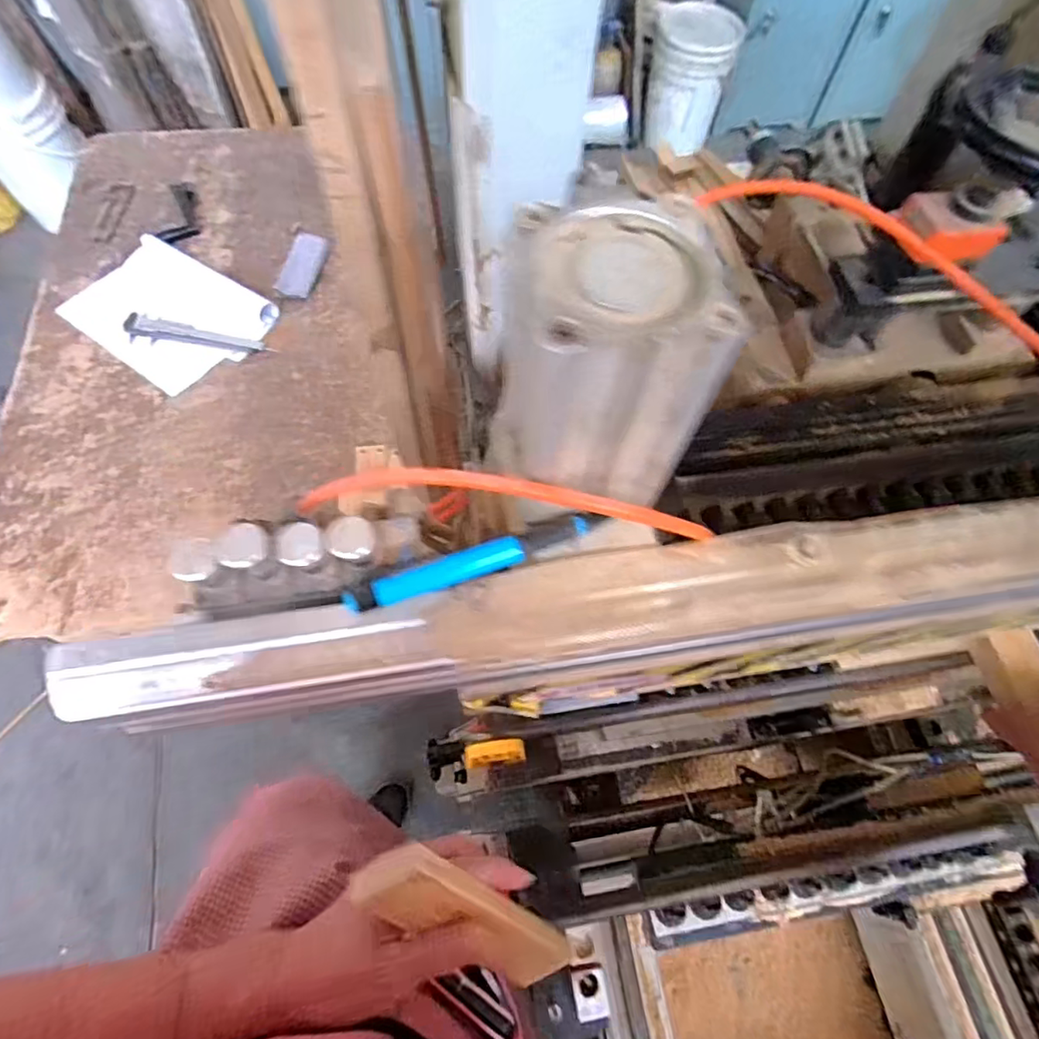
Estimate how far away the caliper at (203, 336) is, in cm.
99.4
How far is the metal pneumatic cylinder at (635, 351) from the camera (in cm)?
22.8
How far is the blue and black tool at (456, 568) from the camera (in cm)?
25.8
